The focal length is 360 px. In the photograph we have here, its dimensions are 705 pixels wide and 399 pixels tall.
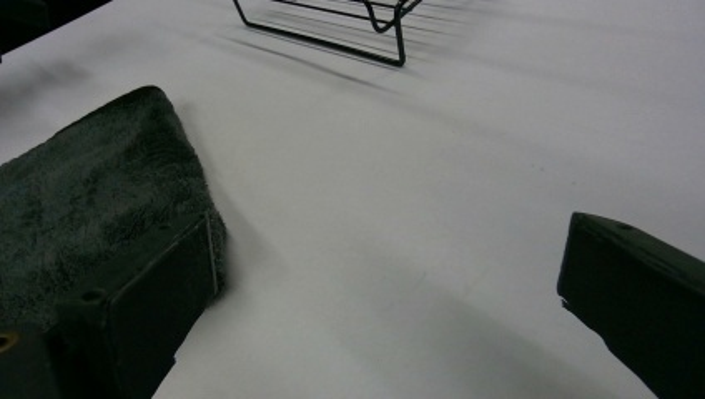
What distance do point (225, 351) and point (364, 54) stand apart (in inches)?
9.00

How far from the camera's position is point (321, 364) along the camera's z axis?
14.1cm

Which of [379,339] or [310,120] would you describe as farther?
[310,120]

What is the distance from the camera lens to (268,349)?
150 mm

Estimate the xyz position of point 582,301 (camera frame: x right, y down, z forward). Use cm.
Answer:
(5.5, 2.4, 8.5)

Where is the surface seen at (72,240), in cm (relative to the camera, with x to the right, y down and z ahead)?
(-15.0, 2.2, 19.3)

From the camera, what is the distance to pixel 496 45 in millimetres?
253

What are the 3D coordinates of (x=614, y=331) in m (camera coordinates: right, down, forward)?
(0.057, 0.028, 0.077)

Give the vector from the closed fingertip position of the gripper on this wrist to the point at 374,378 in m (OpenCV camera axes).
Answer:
(0.000, 0.058, 0.022)

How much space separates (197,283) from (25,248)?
0.19 meters

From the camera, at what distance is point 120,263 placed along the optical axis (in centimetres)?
6.6

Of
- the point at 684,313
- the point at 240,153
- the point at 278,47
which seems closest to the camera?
the point at 684,313

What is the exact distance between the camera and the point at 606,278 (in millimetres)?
78

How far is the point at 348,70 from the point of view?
274mm

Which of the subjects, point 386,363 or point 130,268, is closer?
point 130,268

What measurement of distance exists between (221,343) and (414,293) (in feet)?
0.28

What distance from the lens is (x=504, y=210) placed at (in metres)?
0.17

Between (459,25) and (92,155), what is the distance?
0.28 metres

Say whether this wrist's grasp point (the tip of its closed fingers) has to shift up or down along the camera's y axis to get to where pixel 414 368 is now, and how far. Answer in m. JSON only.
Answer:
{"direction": "down", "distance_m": 0.054}

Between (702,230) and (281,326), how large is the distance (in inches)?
6.92

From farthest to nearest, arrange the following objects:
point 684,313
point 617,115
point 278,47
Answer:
1. point 278,47
2. point 617,115
3. point 684,313

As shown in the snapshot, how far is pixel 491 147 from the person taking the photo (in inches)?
7.67

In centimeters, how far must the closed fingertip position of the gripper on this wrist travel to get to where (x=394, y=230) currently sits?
6.4

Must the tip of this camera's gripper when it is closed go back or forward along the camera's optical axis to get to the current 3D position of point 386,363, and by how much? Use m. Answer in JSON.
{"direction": "forward", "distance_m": 0.024}

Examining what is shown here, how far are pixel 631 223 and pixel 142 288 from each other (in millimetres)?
178

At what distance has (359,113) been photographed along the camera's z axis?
0.24 metres

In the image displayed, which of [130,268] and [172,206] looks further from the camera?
[172,206]
